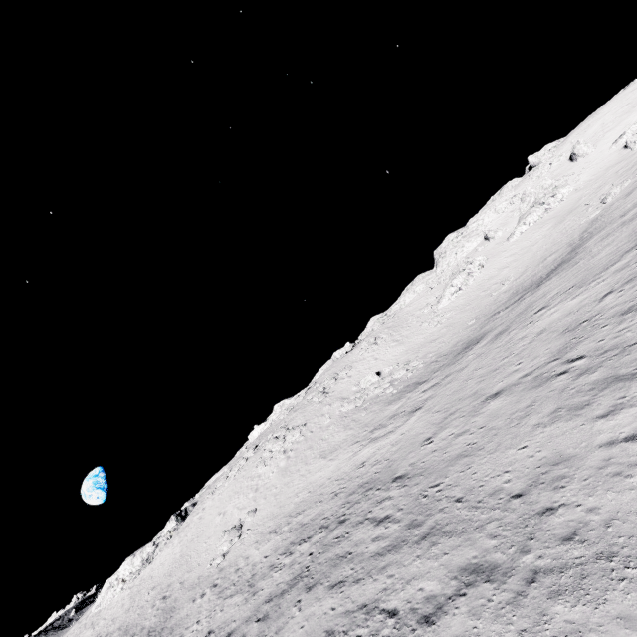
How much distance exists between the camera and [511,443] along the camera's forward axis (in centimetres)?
1230

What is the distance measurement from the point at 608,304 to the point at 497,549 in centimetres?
1443

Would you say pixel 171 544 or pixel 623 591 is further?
pixel 171 544

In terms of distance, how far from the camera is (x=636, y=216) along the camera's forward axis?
81.3ft

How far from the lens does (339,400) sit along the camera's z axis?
133ft

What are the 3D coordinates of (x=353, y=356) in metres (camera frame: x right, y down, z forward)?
(5.92, 6.43, 53.41)

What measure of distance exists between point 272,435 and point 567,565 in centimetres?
4173

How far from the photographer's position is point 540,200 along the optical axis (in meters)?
51.2

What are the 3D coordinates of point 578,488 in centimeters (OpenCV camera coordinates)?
(709, 462, 867)

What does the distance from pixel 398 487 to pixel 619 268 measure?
18.1m

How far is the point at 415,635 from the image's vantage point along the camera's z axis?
8.07 meters

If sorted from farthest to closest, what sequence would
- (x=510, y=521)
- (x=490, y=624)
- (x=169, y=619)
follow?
(x=169, y=619), (x=510, y=521), (x=490, y=624)

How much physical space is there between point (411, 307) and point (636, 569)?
54.0 m

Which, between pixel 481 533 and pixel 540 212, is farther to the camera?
pixel 540 212

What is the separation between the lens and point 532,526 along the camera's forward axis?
338 inches

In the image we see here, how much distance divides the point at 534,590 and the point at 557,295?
70.2 ft

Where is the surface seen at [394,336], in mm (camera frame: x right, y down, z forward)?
(11976, 2896, 50094)

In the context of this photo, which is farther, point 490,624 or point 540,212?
point 540,212

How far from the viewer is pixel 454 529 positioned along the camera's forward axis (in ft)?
34.2

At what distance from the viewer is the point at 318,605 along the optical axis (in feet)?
39.1

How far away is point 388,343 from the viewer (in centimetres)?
4884

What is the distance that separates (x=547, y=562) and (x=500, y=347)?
1699 cm

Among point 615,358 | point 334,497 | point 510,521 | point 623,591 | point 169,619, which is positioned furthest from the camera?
point 169,619
